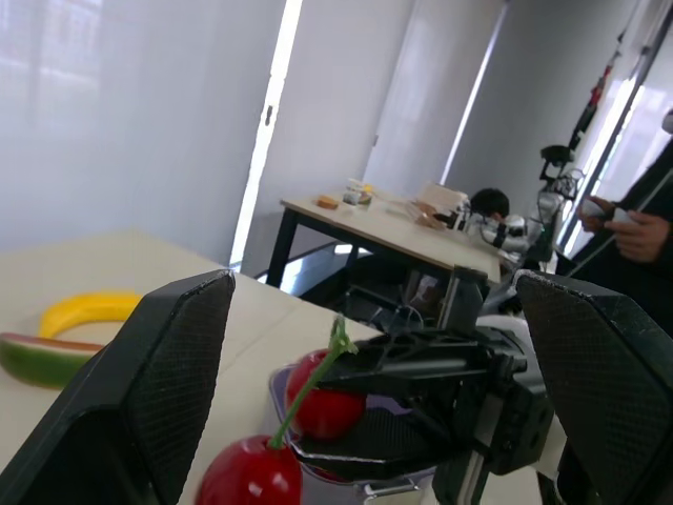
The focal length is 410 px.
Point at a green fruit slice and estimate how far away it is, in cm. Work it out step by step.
Location: (40, 362)
Opposite edges: (45, 386), (51, 340)
Span in pixels = √((51 - 45)² + (386 - 340)²) = 46 px
Physical span ≈ 4.3 cm
Distance from the camera = focal length · physical span / span in pixels = 410 · 4.3 / 46 = 38.3 cm
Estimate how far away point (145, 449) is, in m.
0.06
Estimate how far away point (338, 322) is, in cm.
11.4
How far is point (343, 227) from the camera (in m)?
1.32
